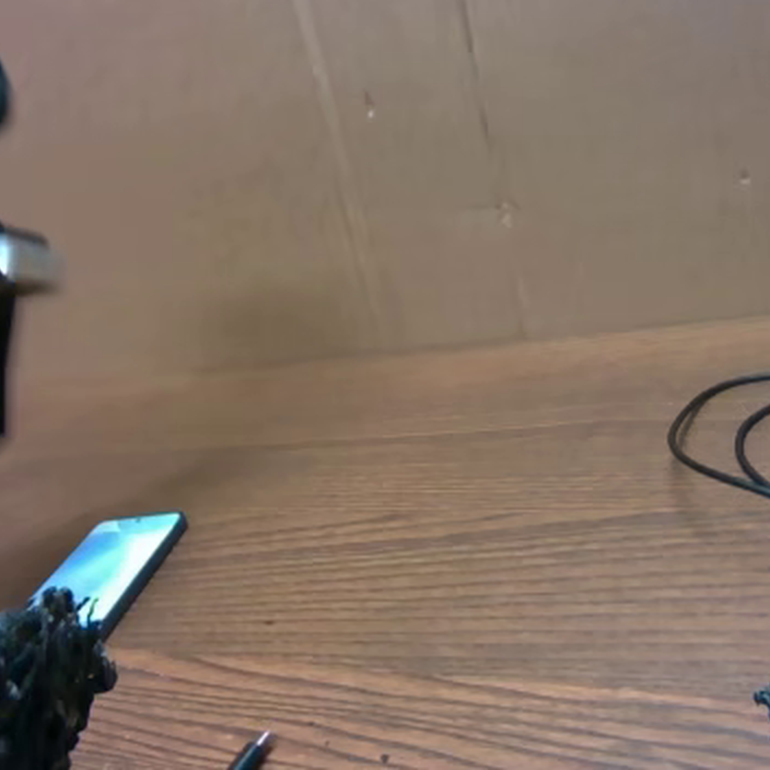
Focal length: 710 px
Operator: how far do the fingers have to go forward to get to the phone near (110,565)
Robot: 0.292 m forward.
Operator: Give the horizontal offset in the image from the fingertips to the phone near (110,565).
Robot: Estimate: 0.220 m left.
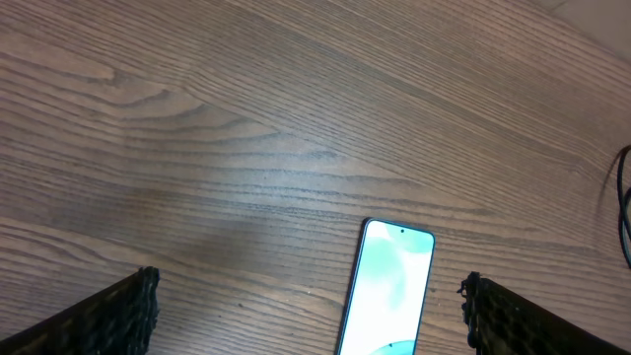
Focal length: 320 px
Operator: how far do the fingers have to go forward to get to the phone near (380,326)
Robot: 0.128 m forward.
Operator: Give the horizontal offset in the image from the fingertips to the phone.
Robot: Estimate: 0.058 m right.
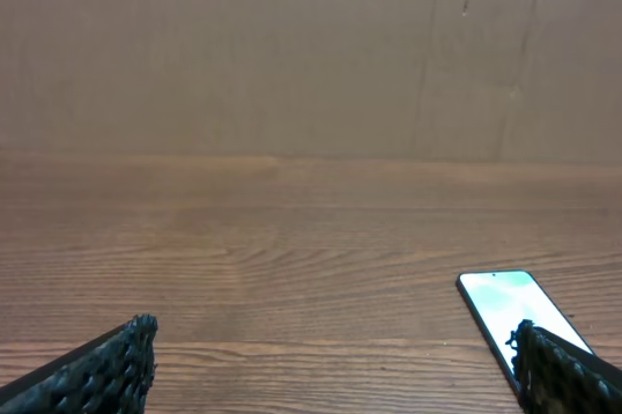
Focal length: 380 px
Operator: how far do the fingers have to go forward to get to the phone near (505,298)
Robot: 0.197 m forward.
Operator: Give the horizontal offset in the image from the fingertips to the phone.
Robot: Estimate: 0.149 m right.
